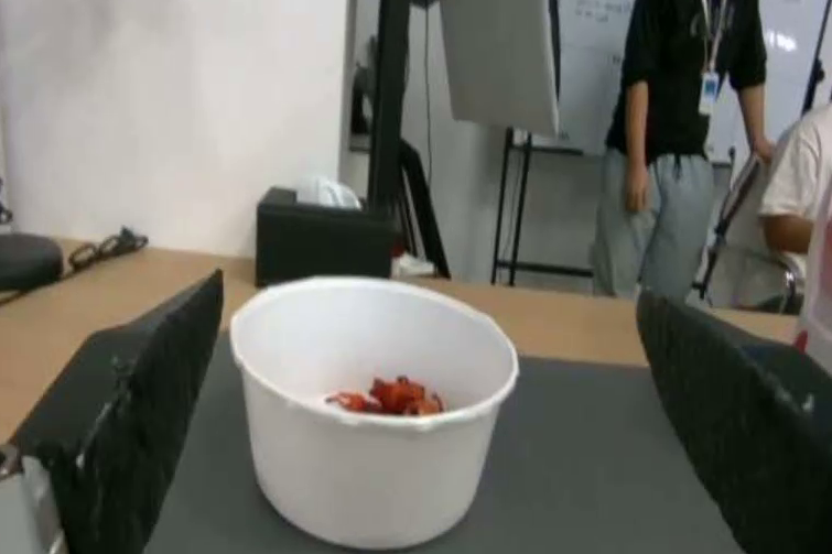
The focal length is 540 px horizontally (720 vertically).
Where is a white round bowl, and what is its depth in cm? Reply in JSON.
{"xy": [363, 481], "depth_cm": 35.1}
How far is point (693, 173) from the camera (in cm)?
216.3
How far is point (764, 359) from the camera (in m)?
0.09
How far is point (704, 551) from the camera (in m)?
0.41
